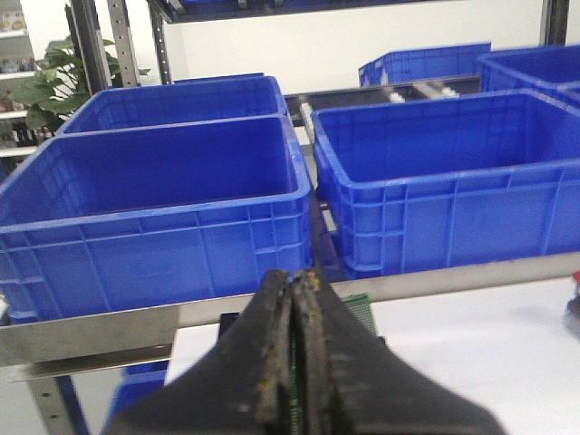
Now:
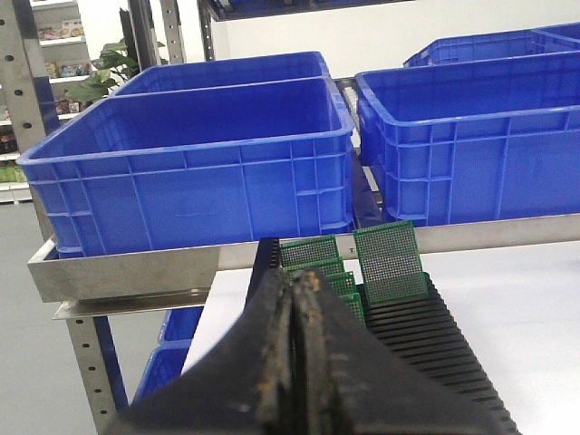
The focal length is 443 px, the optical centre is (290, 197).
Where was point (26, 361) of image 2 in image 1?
out of view
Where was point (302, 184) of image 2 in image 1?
[260, 242]
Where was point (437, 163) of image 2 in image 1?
[390, 219]
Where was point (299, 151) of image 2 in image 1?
[257, 213]
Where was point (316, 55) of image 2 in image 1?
[272, 82]
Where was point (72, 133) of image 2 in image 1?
[19, 186]
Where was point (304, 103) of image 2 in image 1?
[261, 140]
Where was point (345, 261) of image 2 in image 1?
hidden
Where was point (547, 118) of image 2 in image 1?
[491, 179]
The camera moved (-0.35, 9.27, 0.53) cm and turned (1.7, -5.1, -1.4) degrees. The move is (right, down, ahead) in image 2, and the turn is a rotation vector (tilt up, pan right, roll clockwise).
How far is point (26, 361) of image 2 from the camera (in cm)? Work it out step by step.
Same point in image 1: out of view, so can't triangulate
Estimated depth ≈ 177.8 cm
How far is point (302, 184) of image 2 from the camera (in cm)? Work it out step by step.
Same point in image 1: (260, 242)
Lens distortion: small
Without the rotation = (260, 242) rotated by (-1.7, 5.1, 1.4) degrees = (298, 255)
Disparity in y = 255 − 184 = 71 px
Pixels from centre = 255 − 197 = 58 px
Depth = (focal length × move down − pixels from centre × move ahead) / disparity = (443 × 9.27 − 58 × 0.53) / 71 = (4106.61 − 30.74) / 71 = 4075.87 / 71 = 57.4 cm
